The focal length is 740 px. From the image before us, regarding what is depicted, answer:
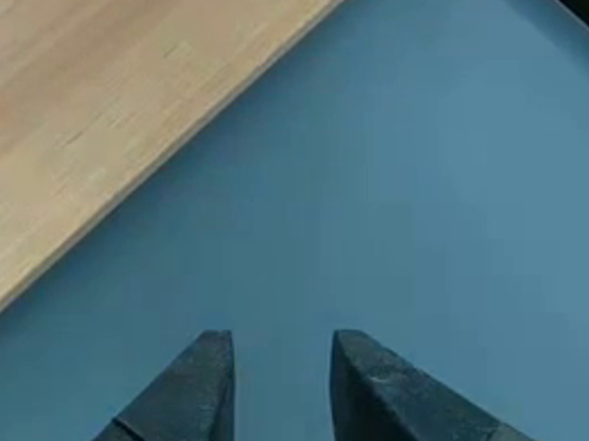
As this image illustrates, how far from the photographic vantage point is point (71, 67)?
28.2cm

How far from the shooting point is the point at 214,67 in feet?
0.940

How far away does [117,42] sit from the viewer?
286mm

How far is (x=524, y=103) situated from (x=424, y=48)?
5.1cm

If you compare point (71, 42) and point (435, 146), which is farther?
point (435, 146)

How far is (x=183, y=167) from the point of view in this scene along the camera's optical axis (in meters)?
0.329

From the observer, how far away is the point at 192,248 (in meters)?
0.320

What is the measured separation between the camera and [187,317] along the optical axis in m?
0.312

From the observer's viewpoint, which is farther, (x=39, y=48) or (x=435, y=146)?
(x=435, y=146)

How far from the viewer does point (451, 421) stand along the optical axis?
0.256ft

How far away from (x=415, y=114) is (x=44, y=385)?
0.201 m

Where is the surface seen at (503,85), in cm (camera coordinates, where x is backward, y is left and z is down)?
(-34.7, -9.4, -6.1)

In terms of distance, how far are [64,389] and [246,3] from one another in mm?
175

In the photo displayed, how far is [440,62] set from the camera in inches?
13.69

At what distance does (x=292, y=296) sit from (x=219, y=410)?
24.0 centimetres

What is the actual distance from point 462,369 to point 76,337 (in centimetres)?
16.4

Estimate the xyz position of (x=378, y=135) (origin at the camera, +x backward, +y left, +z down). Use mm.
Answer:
(-337, -37, -38)

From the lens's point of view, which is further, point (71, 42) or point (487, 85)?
point (487, 85)

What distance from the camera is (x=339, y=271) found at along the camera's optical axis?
32.1cm

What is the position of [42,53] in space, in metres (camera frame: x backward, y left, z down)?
(-0.282, 0.098, -0.065)

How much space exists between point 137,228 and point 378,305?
0.110 m
